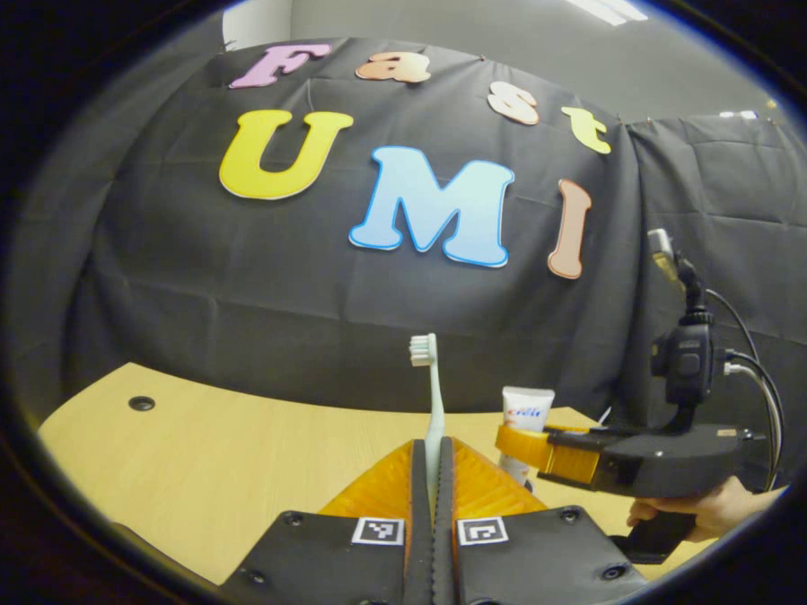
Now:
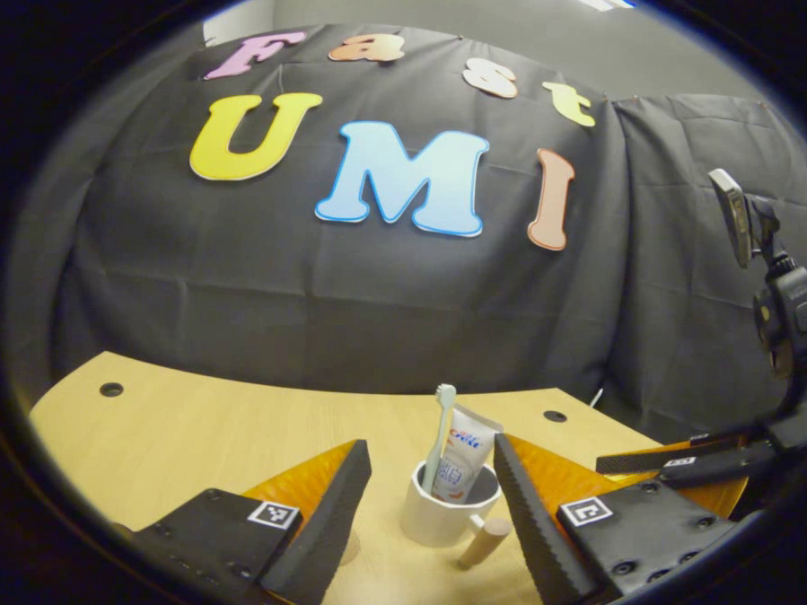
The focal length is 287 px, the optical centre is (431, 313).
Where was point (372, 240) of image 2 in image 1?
[405, 267]
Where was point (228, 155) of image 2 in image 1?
[260, 173]
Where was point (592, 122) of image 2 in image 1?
[607, 149]
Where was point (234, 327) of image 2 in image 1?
[265, 345]
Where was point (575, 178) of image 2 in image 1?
[592, 207]
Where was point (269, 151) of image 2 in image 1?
[302, 171]
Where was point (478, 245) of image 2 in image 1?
[503, 275]
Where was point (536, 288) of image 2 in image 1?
[553, 315]
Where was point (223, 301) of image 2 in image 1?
[254, 319]
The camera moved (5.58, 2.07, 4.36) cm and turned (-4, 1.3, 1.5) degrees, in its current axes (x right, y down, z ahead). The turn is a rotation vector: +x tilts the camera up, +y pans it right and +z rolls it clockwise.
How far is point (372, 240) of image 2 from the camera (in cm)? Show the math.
In image 1: (405, 267)
Lens distortion: too large to triangulate
Depth by eye: about 68.8 cm
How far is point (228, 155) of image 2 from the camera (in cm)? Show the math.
In image 1: (260, 173)
Lens distortion: too large to triangulate
Depth by eye: about 51.4 cm
